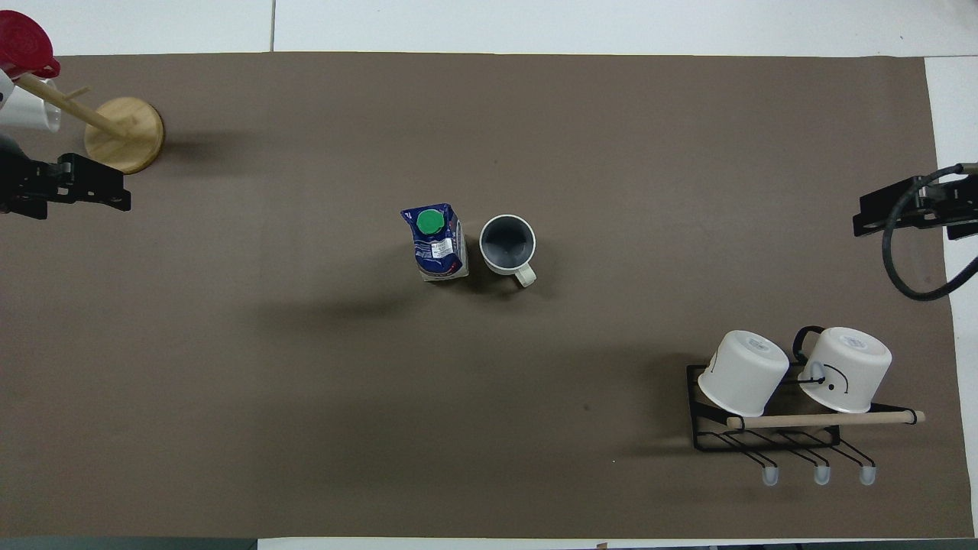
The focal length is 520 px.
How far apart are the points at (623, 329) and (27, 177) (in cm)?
75.0
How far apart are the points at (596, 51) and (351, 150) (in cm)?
45.1
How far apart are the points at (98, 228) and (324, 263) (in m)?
0.39
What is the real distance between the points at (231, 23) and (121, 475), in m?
0.77
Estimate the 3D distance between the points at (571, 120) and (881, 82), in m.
0.53
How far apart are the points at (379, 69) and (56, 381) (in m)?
0.73
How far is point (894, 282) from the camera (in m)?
0.85
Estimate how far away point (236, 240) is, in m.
0.86
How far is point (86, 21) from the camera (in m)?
0.92
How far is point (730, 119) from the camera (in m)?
0.88
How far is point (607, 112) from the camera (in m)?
0.89
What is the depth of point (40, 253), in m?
0.87
